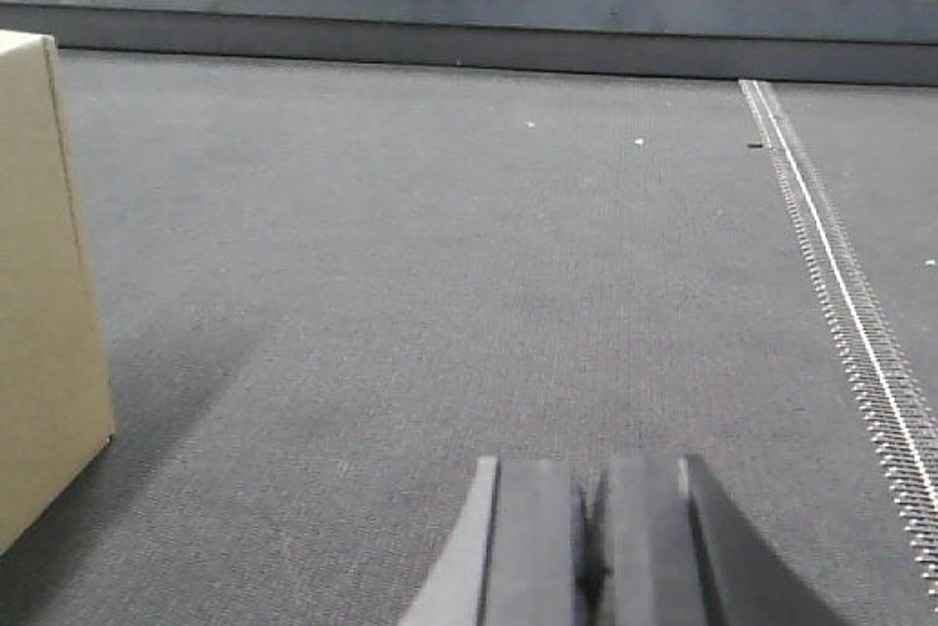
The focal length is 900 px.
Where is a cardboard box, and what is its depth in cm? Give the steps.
Pixel: (55, 374)
Edge pixels: (57, 62), (57, 494)
Apparent span = 494 - 62 = 432 px
Actual span: about 14.8 cm
Distance from the camera = focal length * actual span / apparent span = 900 * 14.8 / 432 = 30.8 cm
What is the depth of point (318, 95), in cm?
81.6
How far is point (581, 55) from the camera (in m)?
0.869
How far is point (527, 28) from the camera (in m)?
0.865
